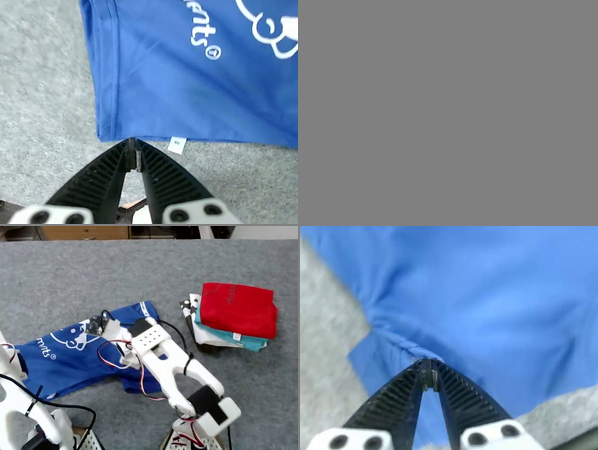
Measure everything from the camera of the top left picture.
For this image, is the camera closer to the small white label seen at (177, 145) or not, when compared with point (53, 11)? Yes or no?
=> no
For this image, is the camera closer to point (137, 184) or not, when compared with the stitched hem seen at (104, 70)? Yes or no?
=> no
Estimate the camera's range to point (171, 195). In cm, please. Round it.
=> 8 centimeters or so.
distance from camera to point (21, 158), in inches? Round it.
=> Close to 9 inches.
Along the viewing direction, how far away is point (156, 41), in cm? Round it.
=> About 19 centimeters from the camera.
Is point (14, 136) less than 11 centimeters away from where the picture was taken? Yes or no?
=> no
